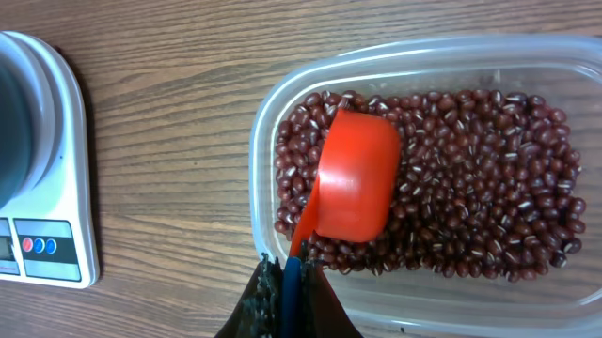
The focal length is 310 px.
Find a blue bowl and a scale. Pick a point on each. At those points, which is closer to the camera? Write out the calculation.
Blue bowl: pixel (15, 120), depth ≈ 21.1 cm
Scale: pixel (49, 257), depth ≈ 26.2 cm
Compare the depths: 21.1 < 26.2
Closer to the camera: blue bowl
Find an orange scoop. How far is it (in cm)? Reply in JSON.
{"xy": [356, 195], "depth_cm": 12.7}
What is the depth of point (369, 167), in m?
0.126
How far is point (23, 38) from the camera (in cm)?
24.9
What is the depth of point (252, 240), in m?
0.227
